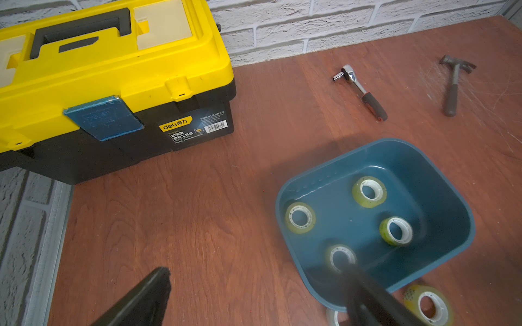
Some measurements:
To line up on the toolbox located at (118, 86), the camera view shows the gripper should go up.
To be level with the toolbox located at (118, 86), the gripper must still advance eighteen centimetres.
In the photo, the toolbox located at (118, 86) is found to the left of the gripper.
